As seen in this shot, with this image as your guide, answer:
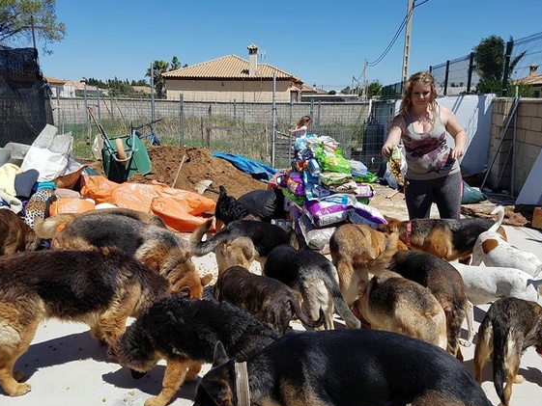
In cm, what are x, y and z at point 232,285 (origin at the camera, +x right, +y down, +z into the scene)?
(-36, 78, 408)

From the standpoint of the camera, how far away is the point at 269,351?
2466 millimetres

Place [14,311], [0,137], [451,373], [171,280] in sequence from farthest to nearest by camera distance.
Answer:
[0,137] > [171,280] > [14,311] > [451,373]

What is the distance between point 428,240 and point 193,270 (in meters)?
2.77

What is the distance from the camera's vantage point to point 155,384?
358 centimetres

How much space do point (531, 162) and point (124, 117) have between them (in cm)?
1779

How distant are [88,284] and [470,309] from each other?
355 cm

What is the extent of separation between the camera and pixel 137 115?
21386 millimetres

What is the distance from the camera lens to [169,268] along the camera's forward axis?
4.67m

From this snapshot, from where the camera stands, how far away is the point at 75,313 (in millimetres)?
3514

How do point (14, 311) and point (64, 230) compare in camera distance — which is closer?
point (14, 311)

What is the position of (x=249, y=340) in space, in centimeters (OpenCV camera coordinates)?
(-14, 93, 294)

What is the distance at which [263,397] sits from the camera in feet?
7.74

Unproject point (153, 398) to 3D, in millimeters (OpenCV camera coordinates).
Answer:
(-881, 1467, 3262)

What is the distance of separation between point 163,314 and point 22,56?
10.5 m

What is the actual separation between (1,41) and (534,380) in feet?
43.0

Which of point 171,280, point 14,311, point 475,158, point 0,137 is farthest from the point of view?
point 475,158

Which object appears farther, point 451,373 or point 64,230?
point 64,230

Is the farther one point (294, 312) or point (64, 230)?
point (64, 230)

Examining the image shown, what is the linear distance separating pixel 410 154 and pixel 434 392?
3.16m

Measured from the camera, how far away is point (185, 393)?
11.3 feet

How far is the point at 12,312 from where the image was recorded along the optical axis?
10.6ft

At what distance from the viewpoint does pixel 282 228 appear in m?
5.67
